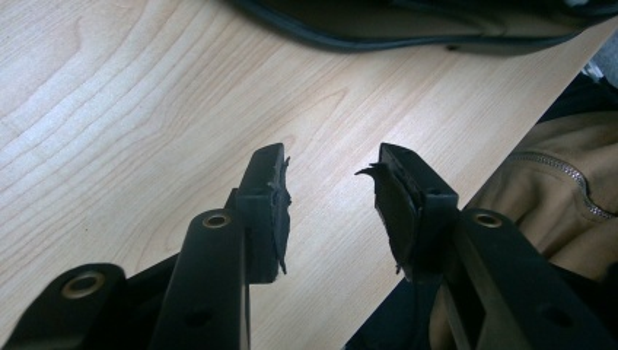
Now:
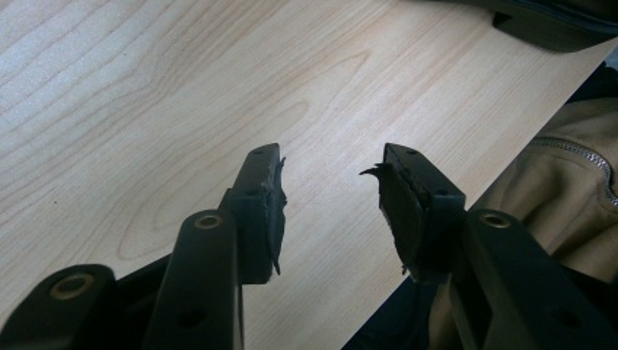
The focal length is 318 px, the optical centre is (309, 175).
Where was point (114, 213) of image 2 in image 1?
[133, 237]
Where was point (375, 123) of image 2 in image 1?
[355, 150]
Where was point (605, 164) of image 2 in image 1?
[579, 175]
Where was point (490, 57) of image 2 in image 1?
[460, 85]
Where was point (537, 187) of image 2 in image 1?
[518, 200]
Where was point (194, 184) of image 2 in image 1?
[199, 210]
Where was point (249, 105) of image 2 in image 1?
[244, 141]
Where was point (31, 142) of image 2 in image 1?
[68, 181]
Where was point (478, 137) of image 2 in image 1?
[454, 157]
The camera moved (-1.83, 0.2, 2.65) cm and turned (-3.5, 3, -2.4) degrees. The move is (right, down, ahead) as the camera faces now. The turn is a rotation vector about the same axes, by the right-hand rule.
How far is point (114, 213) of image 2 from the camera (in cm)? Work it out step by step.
Same point in image 1: (133, 237)
Lens distortion: small
Corrected for the turn = (133, 237) rotated by (3.5, -3, 2.4) degrees = (110, 211)
Disparity in x = 110 − 114 = -4 px, too small to triangulate
Depth ≈ 15.4 cm
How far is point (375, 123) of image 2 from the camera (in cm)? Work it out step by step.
Same point in image 1: (355, 150)
Lens distortion: small
Corrected for the turn = (355, 150) rotated by (3.5, -3, 2.4) degrees = (340, 132)
Disparity in x = 340 − 375 = -35 px
Pixels from centre = 340 − 309 = 31 px
Depth = (focal length × move right − pixels from centre × move ahead) ÷ disparity = (318 × (-1.83) − 31 × 2.65) ÷ (-35) = (-581.94 − 82.15) ÷ (-35) = -664.09 ÷ (-35) = 19.0 cm
